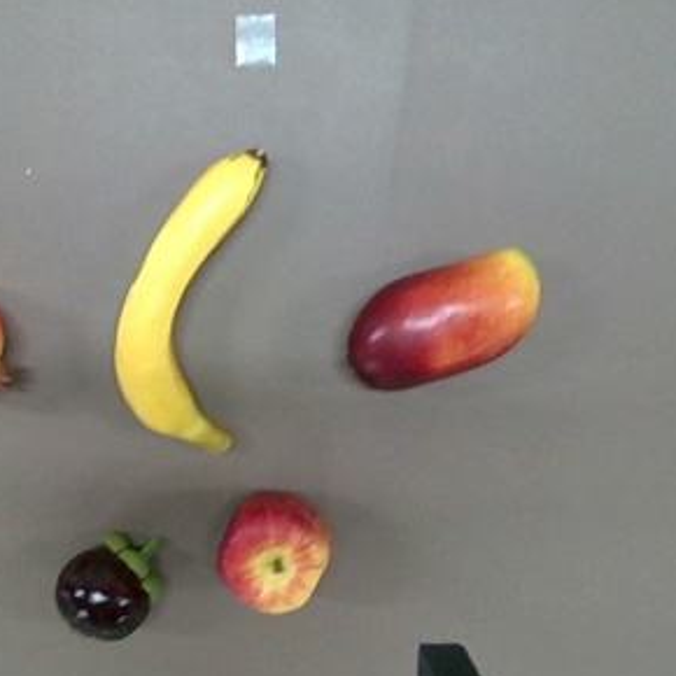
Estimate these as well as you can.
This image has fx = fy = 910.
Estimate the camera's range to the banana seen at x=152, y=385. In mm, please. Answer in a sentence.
That's 560mm.
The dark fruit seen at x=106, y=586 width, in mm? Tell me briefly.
65mm wide.
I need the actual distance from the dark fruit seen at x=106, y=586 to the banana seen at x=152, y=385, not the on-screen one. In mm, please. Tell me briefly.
Looks like 128mm.
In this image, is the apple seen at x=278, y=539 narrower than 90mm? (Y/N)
Y.
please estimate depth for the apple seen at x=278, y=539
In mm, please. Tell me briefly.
Somewhere near 538mm.
